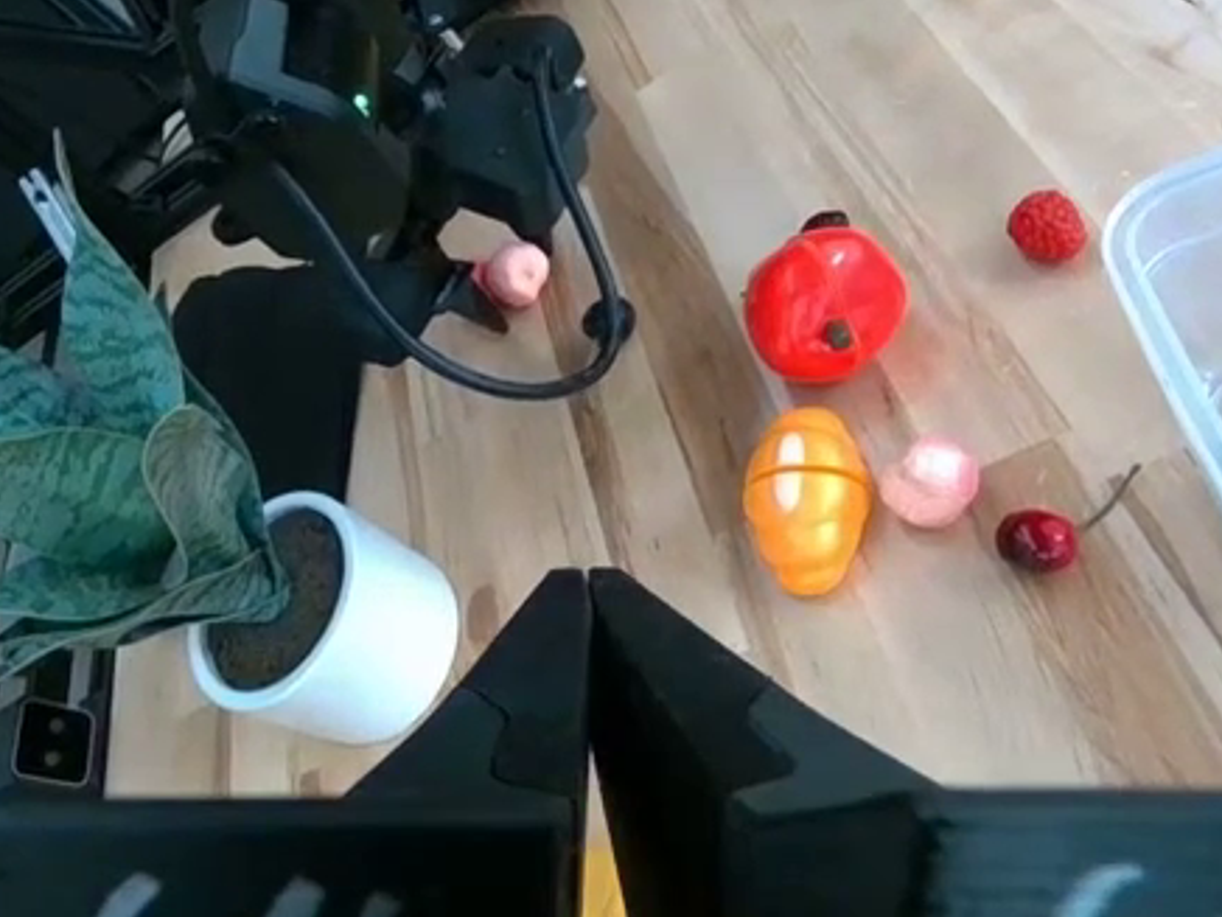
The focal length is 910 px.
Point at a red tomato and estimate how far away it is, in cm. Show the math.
Pixel: (831, 290)
Edges: (760, 356), (885, 256)
Apparent size = √((885 − 760)² + (356 − 256)²) = 160 px
True size ≈ 5.8 cm
Depth = focal length × true size / apparent size = 910 × 5.8 / 160 = 33.0 cm
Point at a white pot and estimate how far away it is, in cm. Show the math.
Pixel: (357, 696)
Edges: (279, 722), (389, 537)
Apparent size = √((389 − 279)² + (722 − 537)²) = 215 px
True size ≈ 8.8 cm
Depth = focal length × true size / apparent size = 910 × 8.8 / 215 = 37.2 cm
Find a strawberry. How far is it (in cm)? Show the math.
Pixel: (1046, 228)
Edges: (1020, 201), (1074, 254)
Apparent size = √((1074 − 1020)² + (254 − 201)²) = 76 px
True size ≈ 2.8 cm
Depth = focal length × true size / apparent size = 910 × 2.8 / 76 = 33.5 cm
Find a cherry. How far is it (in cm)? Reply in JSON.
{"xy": [1035, 534], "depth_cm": 29.1}
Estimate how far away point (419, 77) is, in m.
0.295
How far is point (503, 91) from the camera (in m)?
0.303
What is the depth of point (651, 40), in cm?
54.0
